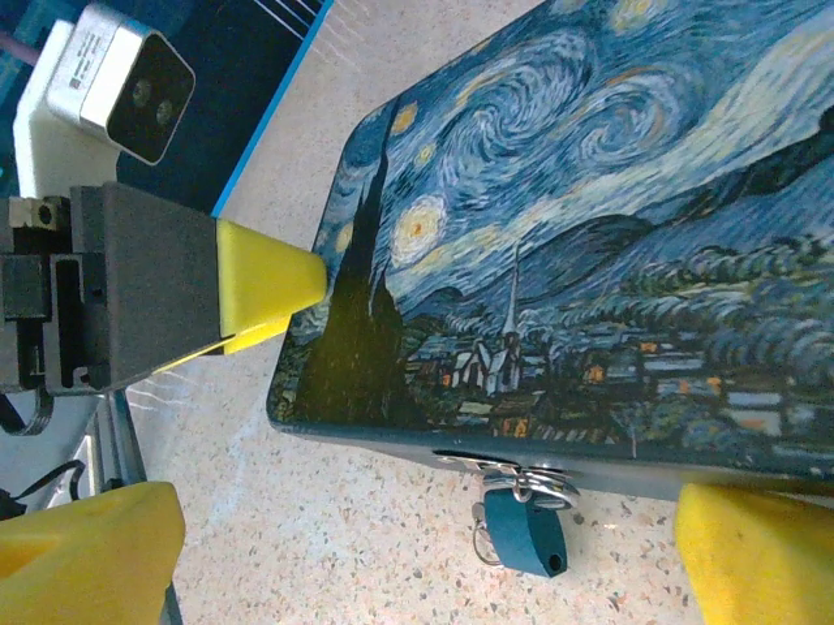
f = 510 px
Prompt: Going sideways, which direction moves the gripper away from the padlock at (x=521, y=534): right or left? Format: JSON
Response: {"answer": "left"}

Prompt: Gripper needs clearance from the tin at (x=587, y=235). Right or left? Format: JSON
Response: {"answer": "left"}

Prompt: If the gripper travels 1.4 cm the way it's pointing, do its fingertips stop short of the point level with the padlock at (x=521, y=534)? Format: JSON
Response: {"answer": true}

Prompt: Does 5 cm of forward motion undershoot the tin at (x=587, y=235), in terms of where the gripper's fingertips end up? Format: JSON
Response: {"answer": false}

Prompt: To head to the padlock at (x=521, y=534), should the tin at (x=587, y=235) move down or up in the image? Format: JSON
Response: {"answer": "down"}

